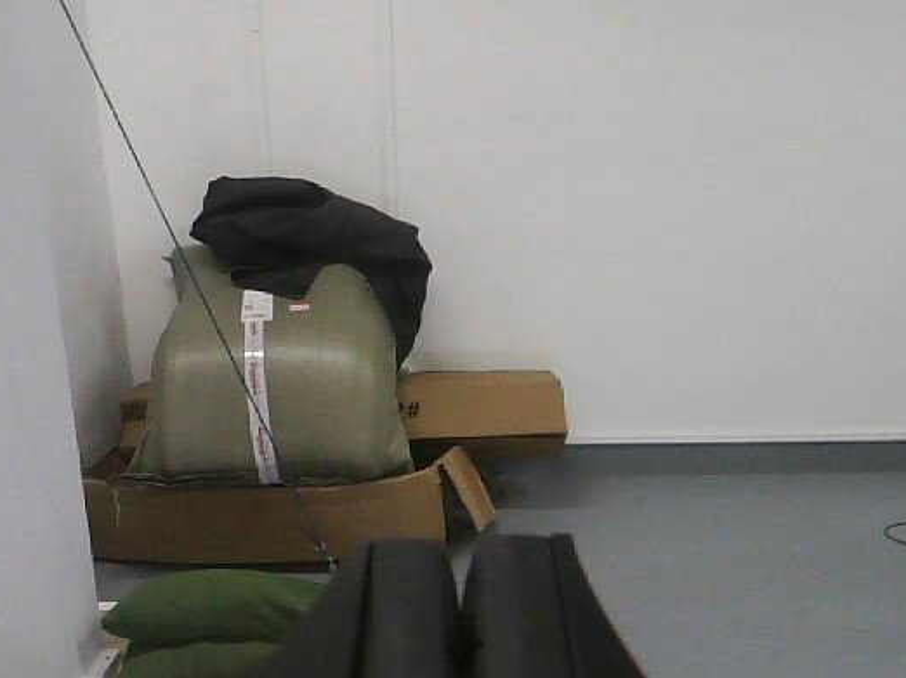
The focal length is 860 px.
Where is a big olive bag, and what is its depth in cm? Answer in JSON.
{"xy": [283, 371], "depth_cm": 198.0}
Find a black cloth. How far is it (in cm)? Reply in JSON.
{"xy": [318, 234], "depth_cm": 214.8}
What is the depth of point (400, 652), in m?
0.092
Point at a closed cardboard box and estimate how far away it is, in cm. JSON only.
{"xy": [481, 406], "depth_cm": 228.5}
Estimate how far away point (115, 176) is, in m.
2.389
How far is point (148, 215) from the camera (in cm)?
241.8
